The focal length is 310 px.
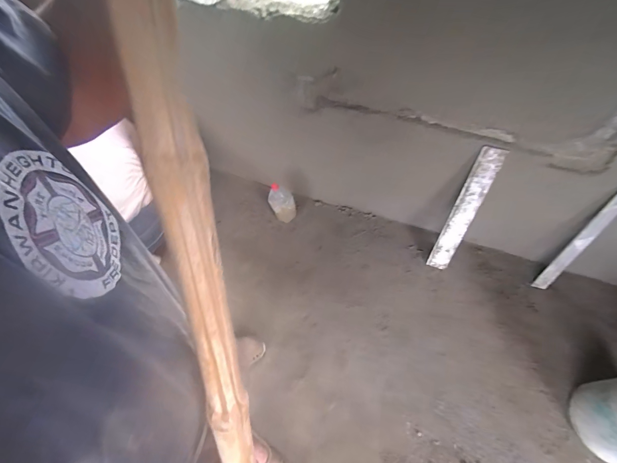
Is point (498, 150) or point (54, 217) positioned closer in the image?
point (54, 217)

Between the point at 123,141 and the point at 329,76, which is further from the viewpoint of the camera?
the point at 123,141

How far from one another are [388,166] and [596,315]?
103.4 cm

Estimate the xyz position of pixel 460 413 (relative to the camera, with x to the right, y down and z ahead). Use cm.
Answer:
(55.4, 66.1, 113.7)

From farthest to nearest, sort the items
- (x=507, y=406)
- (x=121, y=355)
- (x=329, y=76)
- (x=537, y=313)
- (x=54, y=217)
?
(x=537, y=313)
(x=507, y=406)
(x=329, y=76)
(x=121, y=355)
(x=54, y=217)

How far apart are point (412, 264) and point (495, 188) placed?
46.1 centimetres

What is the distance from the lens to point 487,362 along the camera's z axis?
122.0cm

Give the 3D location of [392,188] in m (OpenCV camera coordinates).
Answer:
(0.387, -0.195, 1.434)

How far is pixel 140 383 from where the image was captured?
259 mm

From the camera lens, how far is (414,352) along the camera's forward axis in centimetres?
125.5

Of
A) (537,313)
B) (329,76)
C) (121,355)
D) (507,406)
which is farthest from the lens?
(537,313)

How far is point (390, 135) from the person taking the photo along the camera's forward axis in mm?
1166

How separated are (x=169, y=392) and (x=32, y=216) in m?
0.21

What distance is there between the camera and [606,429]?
95.3 cm

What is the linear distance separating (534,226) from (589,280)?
401 mm

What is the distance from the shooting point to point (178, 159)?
0.22 meters

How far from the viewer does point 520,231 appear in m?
1.29

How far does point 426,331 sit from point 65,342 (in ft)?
4.26

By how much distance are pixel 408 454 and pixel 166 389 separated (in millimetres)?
1106

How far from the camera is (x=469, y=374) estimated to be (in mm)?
1199

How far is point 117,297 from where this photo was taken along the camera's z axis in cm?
24.9

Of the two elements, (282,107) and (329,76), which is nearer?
(329,76)

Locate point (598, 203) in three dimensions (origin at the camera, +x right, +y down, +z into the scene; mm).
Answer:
(965, -92, 1041)
